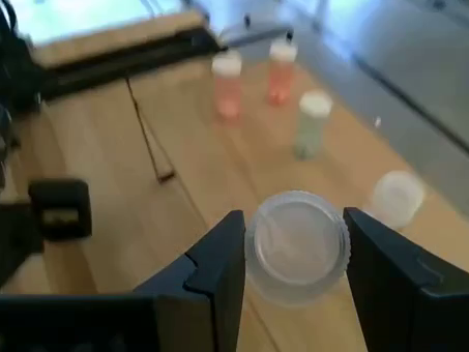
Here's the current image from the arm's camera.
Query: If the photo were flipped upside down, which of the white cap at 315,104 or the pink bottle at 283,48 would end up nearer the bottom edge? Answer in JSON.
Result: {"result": "the pink bottle"}
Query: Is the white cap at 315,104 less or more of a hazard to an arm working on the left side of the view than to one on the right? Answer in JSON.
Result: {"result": "less"}
